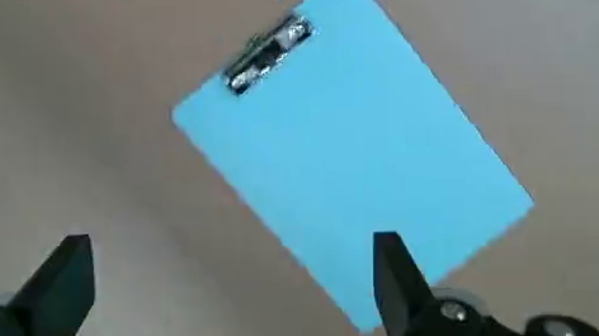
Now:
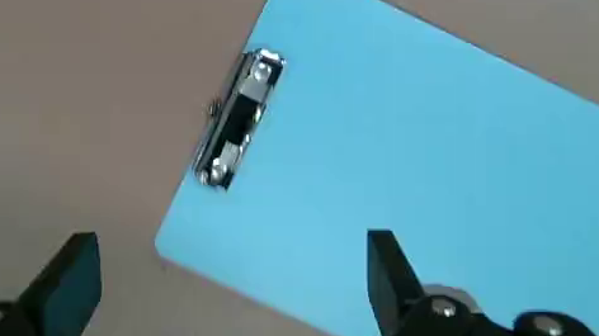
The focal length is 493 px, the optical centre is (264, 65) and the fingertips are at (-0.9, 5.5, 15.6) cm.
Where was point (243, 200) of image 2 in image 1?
[248, 110]
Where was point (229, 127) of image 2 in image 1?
[259, 56]
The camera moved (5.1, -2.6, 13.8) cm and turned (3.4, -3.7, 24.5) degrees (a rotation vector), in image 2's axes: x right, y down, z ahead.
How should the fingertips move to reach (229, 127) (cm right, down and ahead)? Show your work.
Same point in image 1: (259, 56)
Lens distortion: small
Corrected for the turn = (259, 56) rotated by (-3.4, 3.7, -24.5) degrees = (293, 81)
Parallax in x = 293 - 229 = 64 px
Pixels from centre = 293 - 264 = 29 px
Depth = (focal length * move right - pixels from centre * move ahead) / parallax = (493 * 5.1 - 29 * 13.8) / 64 = (2514.3 - 400.2) / 64 = 2114.1 / 64 = 33.0 cm
Right of the camera = (x - centre x) * depth / focal length = (229 - 264) * 33.0 / 493 = -2.3 cm
Down from the camera = (y - centre y) * depth / focal length = (127 - 65) * 33.0 / 493 = 4.2 cm
Offset = (right, down, depth) - fingertips = (-2.3, 4.2, 33.0) - (-0.9, 5.5, 15.6) = (-1.4, -1.3, 17.4) cm
Between the fingers? no
